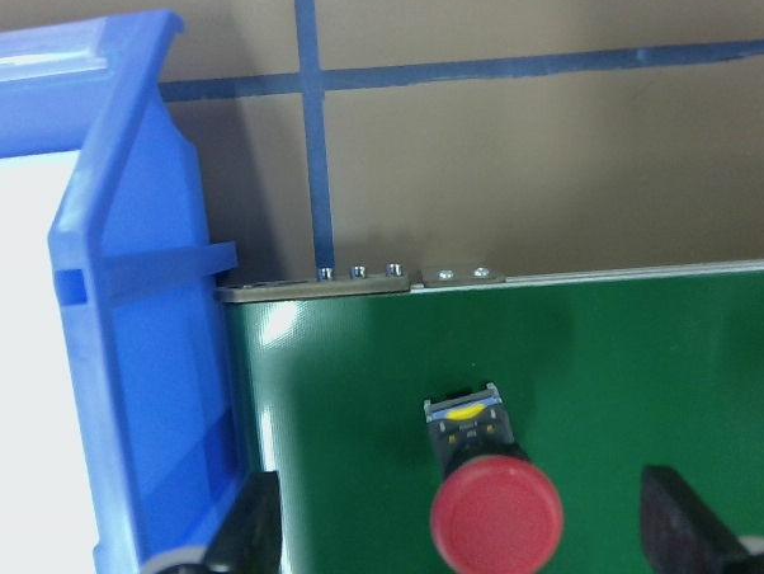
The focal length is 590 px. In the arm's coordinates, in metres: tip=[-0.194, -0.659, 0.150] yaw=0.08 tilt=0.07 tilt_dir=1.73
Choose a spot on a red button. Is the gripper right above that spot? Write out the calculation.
Red button: at (498, 517)
Going straight down, the gripper lands at: (442, 403)
Gap right in the picture: about 0.015 m
Gap up in the picture: about -0.024 m
Picture right, in the arm's axes = (cos(yaw), sin(yaw)) = (cos(0.08), sin(0.08)) = (0.997, 0.080)
Picture up, in the arm's axes = (-sin(yaw), cos(yaw)) = (-0.080, 0.997)
Move = gap right * picture right + gap up * picture up = 0.015 * (0.997, 0.080) + (-0.024) * (-0.080, 0.997) = (0.017, -0.023) m
Goal = tip + move = (-0.194, -0.659) + (0.017, -0.023) = (-0.177, -0.682) m
Distance to move = sqrt(0.017^2 + (-0.023)^2) = 0.029 m
Lined up (within 0.02 m)? 0.029 >= 0.02, so no
